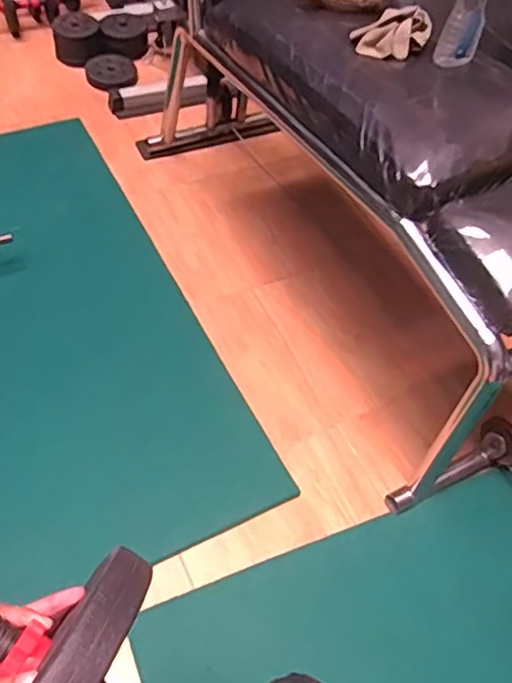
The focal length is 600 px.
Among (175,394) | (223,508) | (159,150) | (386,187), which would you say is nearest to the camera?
(386,187)

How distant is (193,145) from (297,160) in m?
0.36

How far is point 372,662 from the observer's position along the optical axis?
125.1cm

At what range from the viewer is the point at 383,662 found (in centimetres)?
125.4

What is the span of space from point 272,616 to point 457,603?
16.28 inches

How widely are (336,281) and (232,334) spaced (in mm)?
383

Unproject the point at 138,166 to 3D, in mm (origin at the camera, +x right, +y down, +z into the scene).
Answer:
(-399, -593, 2049)

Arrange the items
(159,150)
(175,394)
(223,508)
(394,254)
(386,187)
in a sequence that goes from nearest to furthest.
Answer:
(386,187) < (223,508) < (175,394) < (394,254) < (159,150)

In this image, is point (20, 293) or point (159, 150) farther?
point (159, 150)

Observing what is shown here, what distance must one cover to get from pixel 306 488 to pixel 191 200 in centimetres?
105.0

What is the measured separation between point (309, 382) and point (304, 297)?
0.30m

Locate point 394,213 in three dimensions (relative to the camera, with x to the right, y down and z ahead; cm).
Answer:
(25.9, -23.8, 114.2)

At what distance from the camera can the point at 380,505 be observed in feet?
4.58

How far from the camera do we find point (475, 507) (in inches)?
53.39

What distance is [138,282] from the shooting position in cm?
170.9

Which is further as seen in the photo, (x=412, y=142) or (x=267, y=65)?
(x=267, y=65)

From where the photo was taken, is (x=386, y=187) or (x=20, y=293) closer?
(x=386, y=187)

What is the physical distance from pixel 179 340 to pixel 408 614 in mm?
879

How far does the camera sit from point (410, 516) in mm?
1368

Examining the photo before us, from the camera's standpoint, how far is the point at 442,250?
1.08 m

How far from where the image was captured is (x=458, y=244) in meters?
1.05

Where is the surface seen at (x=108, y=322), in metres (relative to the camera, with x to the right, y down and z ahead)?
(-0.401, -0.050, 1.614)

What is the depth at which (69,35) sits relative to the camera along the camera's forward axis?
93.15 inches
